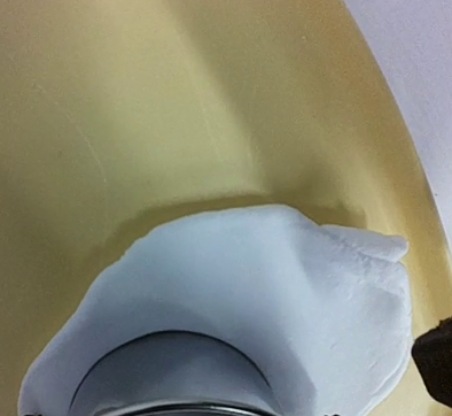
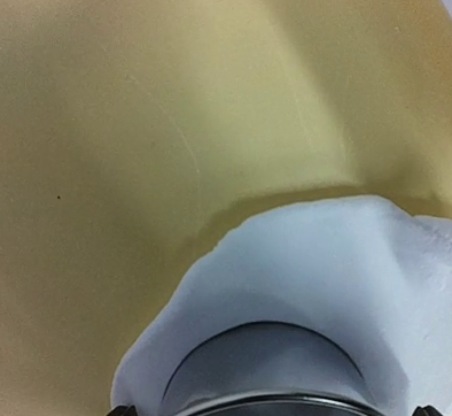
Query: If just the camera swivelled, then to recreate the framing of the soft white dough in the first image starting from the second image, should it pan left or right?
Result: Right.
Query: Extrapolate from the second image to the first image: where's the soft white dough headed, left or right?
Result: Left.
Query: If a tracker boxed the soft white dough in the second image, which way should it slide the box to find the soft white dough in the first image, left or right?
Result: Left.
